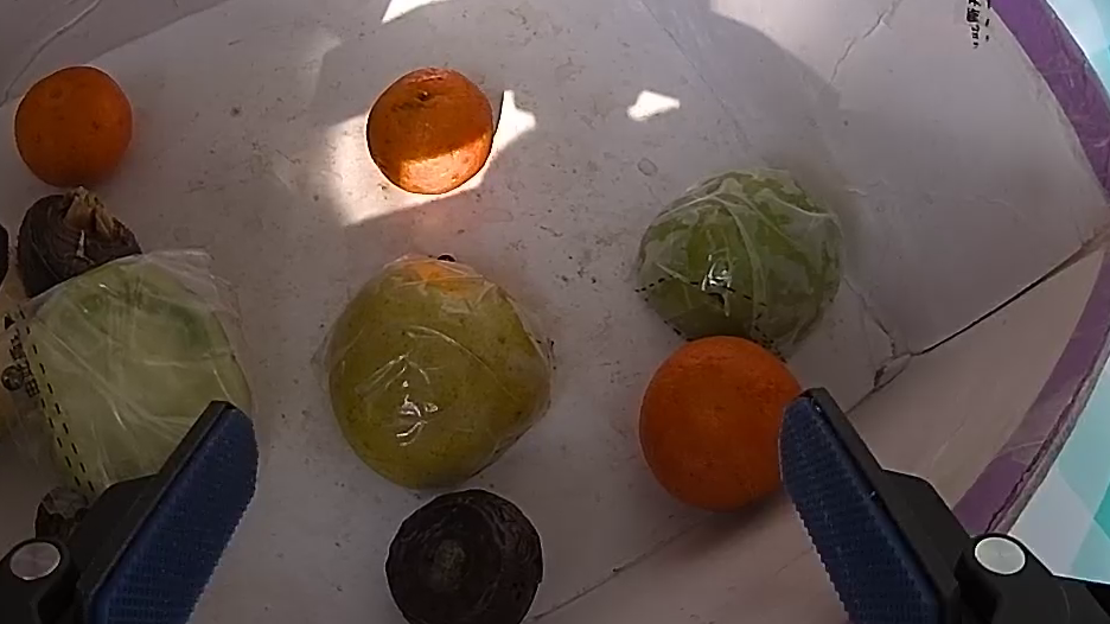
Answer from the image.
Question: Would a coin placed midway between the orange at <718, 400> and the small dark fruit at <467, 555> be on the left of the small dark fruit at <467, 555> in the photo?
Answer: No

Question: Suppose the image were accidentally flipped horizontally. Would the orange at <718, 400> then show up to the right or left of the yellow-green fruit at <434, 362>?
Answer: Left

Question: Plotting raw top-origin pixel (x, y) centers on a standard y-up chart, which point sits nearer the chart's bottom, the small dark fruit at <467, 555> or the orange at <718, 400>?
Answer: The orange

